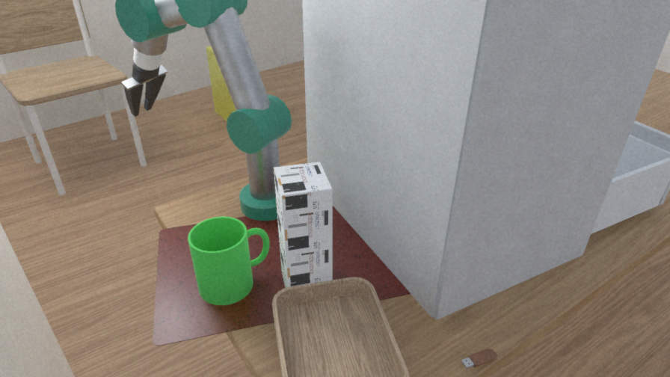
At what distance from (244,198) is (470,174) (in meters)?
0.47

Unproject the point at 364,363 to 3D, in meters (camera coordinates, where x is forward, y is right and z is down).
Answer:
(0.624, 0.039, 0.231)

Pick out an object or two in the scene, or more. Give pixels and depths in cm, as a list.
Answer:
- mug (226, 266): 67.2 cm
- box (304, 223): 63.6 cm
- USB stick (479, 358): 62.7 cm

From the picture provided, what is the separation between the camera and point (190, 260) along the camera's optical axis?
31.23 inches

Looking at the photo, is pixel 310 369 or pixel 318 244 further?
pixel 318 244

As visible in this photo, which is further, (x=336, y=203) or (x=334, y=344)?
(x=336, y=203)

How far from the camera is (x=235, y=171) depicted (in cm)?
230.4

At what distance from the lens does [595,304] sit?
5.232 ft

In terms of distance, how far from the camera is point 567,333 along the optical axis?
4.902 feet

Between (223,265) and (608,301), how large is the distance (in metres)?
1.47

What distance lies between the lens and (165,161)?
238.5 centimetres

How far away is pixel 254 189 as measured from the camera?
0.87 meters

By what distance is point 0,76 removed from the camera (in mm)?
2084

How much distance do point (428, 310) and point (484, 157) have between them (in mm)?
263

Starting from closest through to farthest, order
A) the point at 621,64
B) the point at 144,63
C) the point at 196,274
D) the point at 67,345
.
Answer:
the point at 621,64 → the point at 196,274 → the point at 144,63 → the point at 67,345

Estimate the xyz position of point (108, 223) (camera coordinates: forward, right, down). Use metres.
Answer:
(1.956, -0.941, 0.144)

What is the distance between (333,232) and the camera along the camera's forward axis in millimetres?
859

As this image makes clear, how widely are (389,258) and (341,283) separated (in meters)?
0.11
